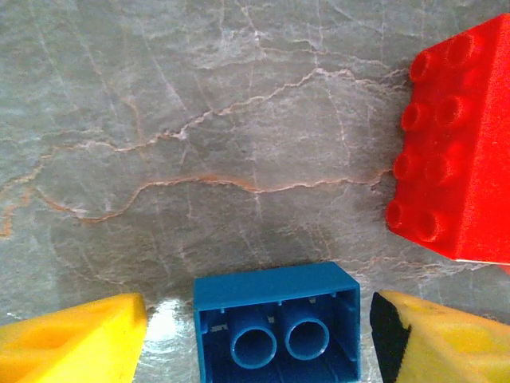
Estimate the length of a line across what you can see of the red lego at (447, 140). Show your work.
Real size: about 6.2 cm
Edges: (447, 39), (447, 257)
Size in pixels = 257 - 39 = 218 px
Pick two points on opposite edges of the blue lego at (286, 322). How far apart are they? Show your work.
Real size: about 4.7 cm
Edges: (195, 322), (359, 322)
Size in pixels = 359 - 195 = 164 px
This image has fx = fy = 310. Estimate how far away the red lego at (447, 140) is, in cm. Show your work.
Depth = focal length * real size / size in pixels = 310 * 6.2 / 218 = 8.8 cm
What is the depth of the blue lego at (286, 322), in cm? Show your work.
Depth = focal length * real size / size in pixels = 310 * 4.7 / 164 = 8.9 cm
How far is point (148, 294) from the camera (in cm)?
10.4
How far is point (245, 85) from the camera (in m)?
0.100
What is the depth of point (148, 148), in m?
0.098
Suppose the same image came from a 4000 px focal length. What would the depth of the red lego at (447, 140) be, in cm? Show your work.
Depth = focal length * real size / size in pixels = 4000 * 6.2 / 218 = 113.8 cm
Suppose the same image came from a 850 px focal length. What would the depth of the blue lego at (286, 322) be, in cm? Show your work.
Depth = focal length * real size / size in pixels = 850 * 4.7 / 164 = 24.4 cm
